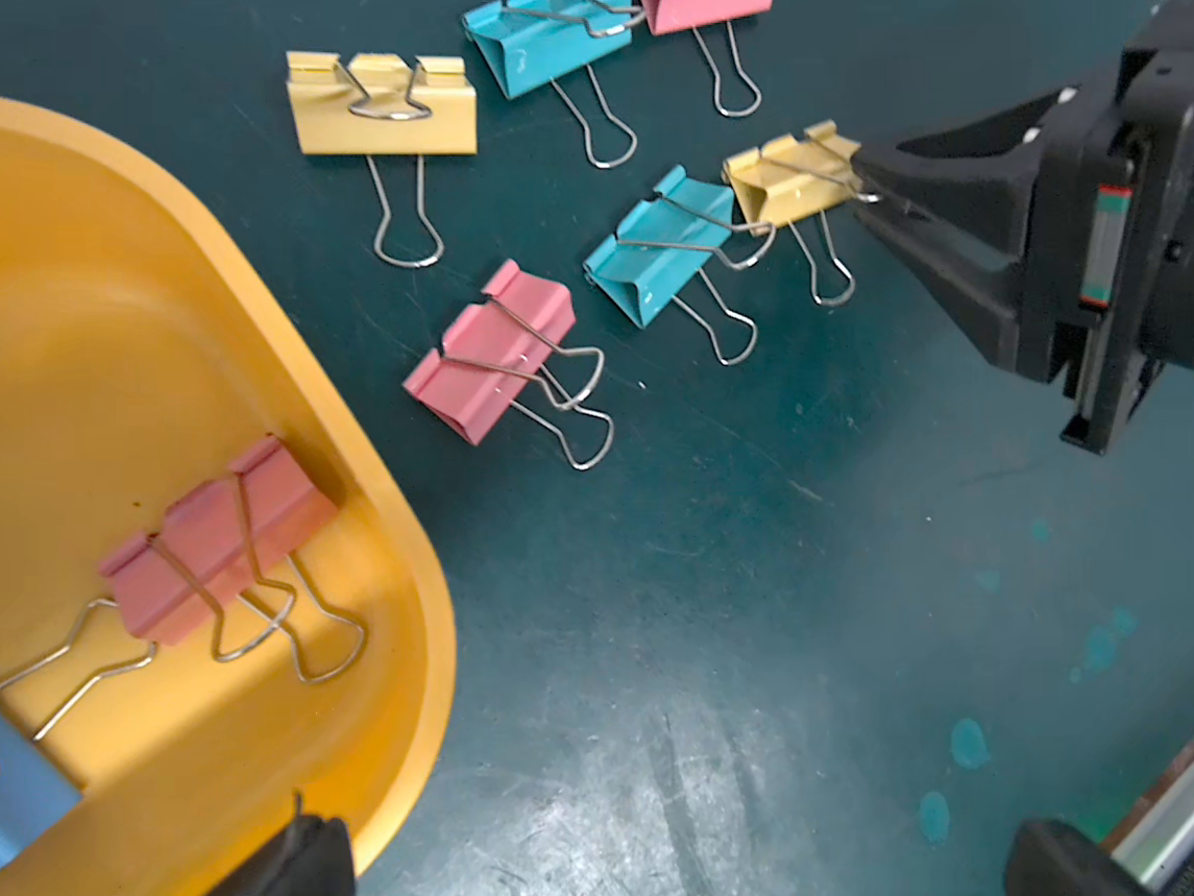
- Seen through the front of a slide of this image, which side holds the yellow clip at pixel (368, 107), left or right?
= left
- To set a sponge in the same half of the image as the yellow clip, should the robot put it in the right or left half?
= left
